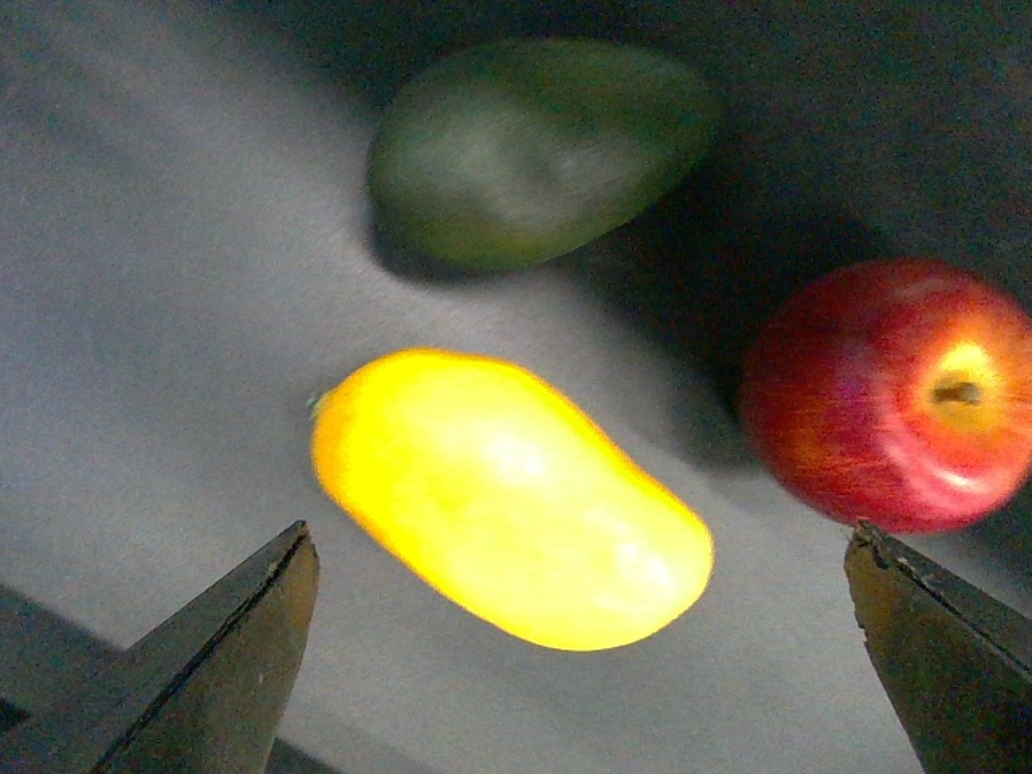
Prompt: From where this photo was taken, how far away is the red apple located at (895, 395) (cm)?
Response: 15.7 cm

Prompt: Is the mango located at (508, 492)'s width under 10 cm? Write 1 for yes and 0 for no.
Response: 1

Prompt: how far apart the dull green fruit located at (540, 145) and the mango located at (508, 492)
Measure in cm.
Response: 8.3 cm

